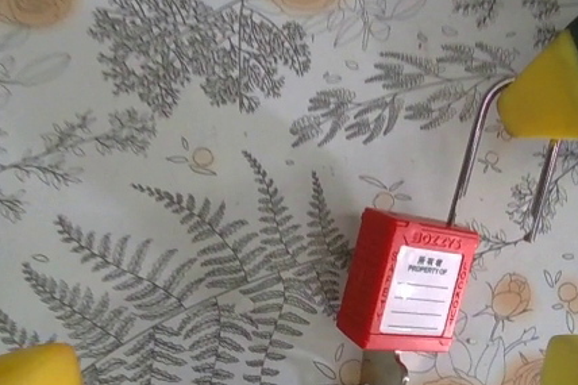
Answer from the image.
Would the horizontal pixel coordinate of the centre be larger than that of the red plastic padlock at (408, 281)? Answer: No
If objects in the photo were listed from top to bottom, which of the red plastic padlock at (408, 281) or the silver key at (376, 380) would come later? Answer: The silver key
